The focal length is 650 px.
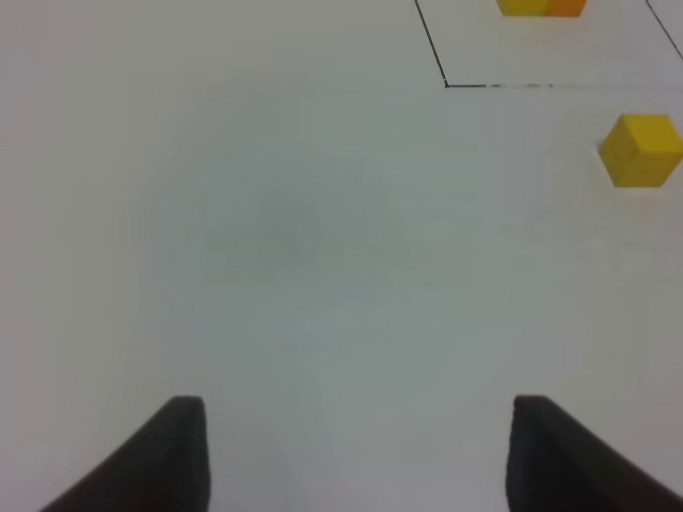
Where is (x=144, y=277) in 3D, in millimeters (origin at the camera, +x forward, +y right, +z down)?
(397, -119, 15)

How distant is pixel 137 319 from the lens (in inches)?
14.98

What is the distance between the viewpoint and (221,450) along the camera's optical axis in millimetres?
343

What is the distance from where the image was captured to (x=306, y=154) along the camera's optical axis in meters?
0.468

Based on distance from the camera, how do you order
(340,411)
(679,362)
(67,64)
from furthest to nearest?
(67,64) → (679,362) → (340,411)

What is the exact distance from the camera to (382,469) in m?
0.346

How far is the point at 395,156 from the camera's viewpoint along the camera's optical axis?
47.6 cm

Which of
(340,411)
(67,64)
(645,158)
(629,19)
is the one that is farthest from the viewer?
(629,19)

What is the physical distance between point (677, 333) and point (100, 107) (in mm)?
420

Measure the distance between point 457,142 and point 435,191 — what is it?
5.3 centimetres

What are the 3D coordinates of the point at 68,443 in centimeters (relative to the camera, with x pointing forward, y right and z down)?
(33.7, -13.9, 9.8)

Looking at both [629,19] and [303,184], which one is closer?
[303,184]

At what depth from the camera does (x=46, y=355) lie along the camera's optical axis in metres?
0.363

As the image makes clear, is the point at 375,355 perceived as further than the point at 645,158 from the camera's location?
No

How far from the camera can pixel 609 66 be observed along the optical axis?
0.561 meters

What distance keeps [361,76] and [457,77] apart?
0.080 m

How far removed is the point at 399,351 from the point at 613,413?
0.417ft

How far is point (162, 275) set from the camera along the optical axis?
1.308 ft

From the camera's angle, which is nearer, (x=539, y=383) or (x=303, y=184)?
(x=539, y=383)

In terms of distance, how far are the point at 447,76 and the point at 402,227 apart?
0.164 meters

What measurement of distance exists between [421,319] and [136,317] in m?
0.170

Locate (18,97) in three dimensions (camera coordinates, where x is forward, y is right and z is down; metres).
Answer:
(0.469, -0.230, -0.111)

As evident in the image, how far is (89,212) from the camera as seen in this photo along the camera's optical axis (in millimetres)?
419
